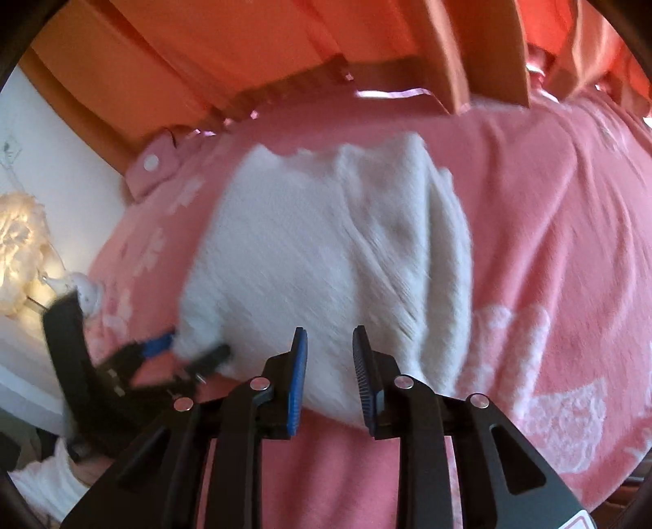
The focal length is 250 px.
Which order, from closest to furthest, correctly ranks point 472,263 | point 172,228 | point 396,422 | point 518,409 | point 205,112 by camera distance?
point 396,422 < point 518,409 < point 472,263 < point 172,228 < point 205,112

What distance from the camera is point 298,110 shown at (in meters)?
0.435

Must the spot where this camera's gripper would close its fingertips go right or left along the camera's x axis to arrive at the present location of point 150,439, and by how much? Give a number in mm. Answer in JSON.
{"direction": "left", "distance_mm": 54}

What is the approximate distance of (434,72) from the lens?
272 mm

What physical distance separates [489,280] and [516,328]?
4.5 cm

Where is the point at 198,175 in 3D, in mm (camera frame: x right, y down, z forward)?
(-266, -197, 451)

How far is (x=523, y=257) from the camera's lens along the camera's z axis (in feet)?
0.535

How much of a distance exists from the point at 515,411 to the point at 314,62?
64.7 cm

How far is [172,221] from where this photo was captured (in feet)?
1.296

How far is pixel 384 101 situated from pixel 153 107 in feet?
1.993

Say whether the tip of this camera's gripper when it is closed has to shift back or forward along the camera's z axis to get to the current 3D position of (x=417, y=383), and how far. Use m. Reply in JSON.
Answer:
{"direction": "back", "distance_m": 0.055}

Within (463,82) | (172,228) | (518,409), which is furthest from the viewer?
(172,228)

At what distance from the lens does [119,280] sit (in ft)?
1.317

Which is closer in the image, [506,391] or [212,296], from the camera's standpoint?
[506,391]

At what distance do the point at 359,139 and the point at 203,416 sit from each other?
1.118 feet

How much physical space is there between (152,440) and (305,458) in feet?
0.438

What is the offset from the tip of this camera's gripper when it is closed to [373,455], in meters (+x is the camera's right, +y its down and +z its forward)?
(0.031, 0.087, 0.001)

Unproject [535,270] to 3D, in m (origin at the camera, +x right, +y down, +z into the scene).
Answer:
(0.173, 0.001, 0.151)

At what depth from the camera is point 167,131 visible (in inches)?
21.83

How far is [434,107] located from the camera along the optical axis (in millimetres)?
300

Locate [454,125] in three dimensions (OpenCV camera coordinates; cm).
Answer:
(17.7, -19.7, 26.6)

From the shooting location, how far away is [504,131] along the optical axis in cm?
23.6

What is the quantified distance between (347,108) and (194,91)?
428 millimetres

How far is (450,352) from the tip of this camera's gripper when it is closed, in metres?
0.079

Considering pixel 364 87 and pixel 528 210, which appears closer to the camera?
pixel 528 210

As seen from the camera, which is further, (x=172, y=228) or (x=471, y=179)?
(x=172, y=228)

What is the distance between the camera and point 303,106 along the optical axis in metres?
0.439
